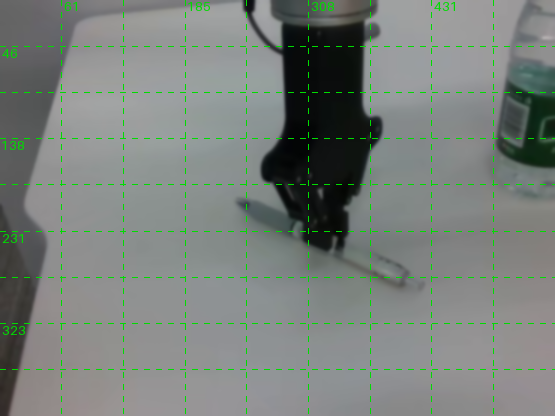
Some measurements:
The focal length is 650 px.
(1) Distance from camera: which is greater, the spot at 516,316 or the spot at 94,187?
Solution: The spot at 94,187
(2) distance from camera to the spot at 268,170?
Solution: 369 millimeters
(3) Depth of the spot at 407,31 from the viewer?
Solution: 716 millimeters
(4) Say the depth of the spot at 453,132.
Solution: 542 millimeters
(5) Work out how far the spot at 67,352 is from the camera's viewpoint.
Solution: 376 millimeters
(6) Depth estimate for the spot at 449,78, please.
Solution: 621 millimeters
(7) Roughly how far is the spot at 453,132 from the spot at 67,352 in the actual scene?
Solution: 344 millimeters
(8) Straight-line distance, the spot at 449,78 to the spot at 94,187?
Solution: 342 millimeters
